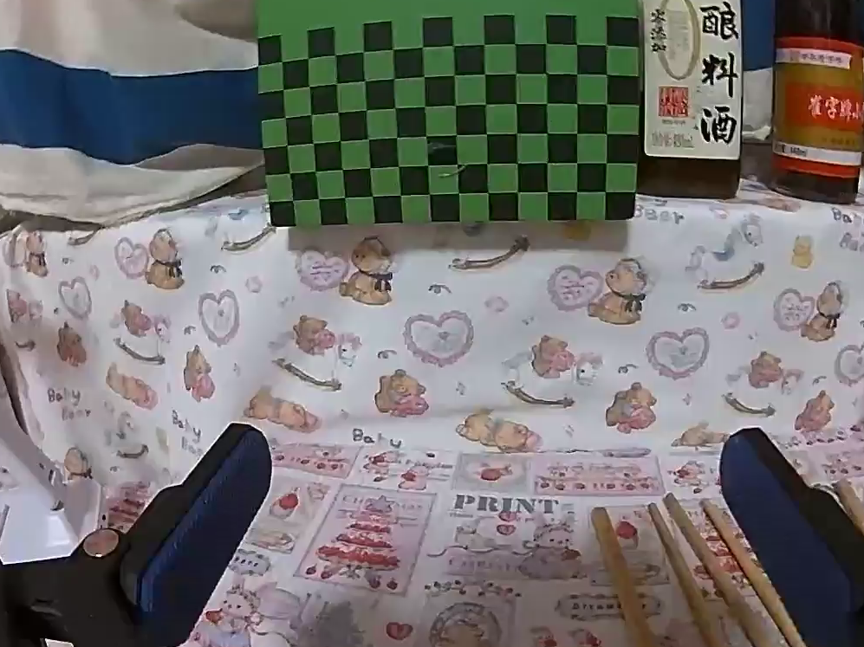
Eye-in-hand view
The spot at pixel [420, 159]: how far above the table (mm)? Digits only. 172
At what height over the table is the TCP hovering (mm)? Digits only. 118
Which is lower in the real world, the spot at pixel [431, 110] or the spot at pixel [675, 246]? spot at pixel [675, 246]
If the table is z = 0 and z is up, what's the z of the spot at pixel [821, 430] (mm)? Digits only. 0
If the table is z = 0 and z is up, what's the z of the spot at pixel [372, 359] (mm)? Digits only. 62
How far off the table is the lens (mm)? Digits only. 189
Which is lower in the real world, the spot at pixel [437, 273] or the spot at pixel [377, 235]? spot at pixel [437, 273]
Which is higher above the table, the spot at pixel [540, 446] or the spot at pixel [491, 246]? spot at pixel [491, 246]
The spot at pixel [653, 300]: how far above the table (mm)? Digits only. 96
